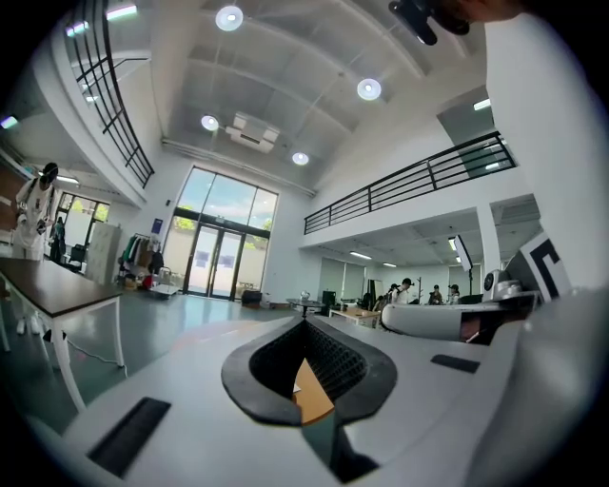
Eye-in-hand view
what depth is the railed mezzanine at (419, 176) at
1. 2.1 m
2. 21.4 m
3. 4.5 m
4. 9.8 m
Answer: 1
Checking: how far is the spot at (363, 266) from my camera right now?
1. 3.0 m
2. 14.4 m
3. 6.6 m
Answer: 3
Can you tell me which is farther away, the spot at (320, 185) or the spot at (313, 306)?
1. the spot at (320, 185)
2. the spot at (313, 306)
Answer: 1
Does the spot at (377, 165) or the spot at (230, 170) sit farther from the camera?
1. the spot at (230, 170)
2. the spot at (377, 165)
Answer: 1
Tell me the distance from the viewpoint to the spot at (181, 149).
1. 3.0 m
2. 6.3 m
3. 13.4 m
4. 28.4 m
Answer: 1
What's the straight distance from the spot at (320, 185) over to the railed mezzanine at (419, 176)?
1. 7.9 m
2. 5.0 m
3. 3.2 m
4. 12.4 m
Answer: 3
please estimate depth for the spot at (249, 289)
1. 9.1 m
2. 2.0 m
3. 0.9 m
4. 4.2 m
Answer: 4
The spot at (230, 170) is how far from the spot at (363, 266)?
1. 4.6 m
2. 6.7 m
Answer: 2
